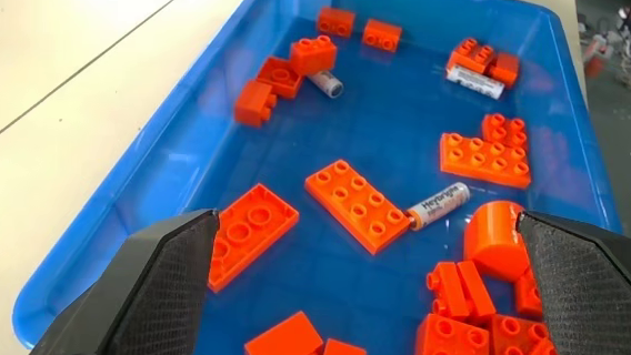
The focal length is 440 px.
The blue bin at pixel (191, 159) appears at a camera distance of 24.1 centimetres.
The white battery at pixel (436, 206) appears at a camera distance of 25.8 centimetres.
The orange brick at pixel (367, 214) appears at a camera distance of 24.9 centimetres.
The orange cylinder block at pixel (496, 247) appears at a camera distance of 22.4 centimetres.
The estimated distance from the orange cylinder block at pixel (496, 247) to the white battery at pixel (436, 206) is 4.5 centimetres.
